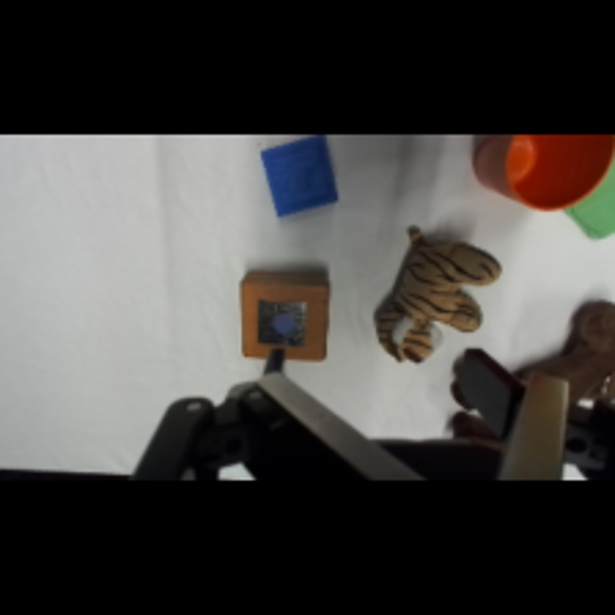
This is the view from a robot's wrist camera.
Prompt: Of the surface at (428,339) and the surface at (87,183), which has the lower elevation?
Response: The surface at (87,183)

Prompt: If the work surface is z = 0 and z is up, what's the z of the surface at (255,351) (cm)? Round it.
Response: 4 centimetres

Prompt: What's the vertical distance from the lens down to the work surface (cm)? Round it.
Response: 35 centimetres

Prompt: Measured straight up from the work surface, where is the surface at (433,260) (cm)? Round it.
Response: 4 centimetres

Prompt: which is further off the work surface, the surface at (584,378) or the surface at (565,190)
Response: The surface at (565,190)

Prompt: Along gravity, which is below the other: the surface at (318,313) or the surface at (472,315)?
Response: The surface at (318,313)

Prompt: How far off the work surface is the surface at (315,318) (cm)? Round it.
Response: 4 centimetres

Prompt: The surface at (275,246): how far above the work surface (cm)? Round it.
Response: 0 centimetres

